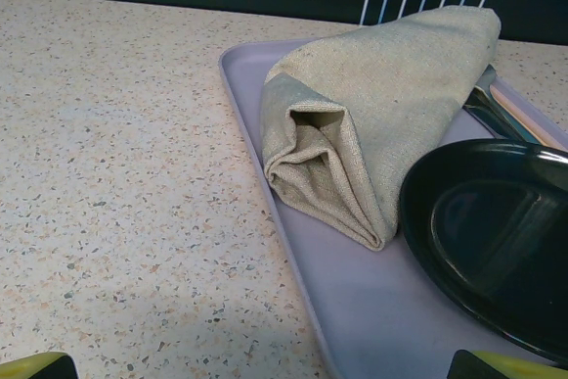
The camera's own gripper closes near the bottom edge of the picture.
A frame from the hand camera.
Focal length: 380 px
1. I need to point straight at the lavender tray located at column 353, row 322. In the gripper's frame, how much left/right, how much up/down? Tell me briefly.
Go 4 cm to the right and 5 cm down.
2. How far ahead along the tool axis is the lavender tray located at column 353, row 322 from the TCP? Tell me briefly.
Around 7 cm to go.
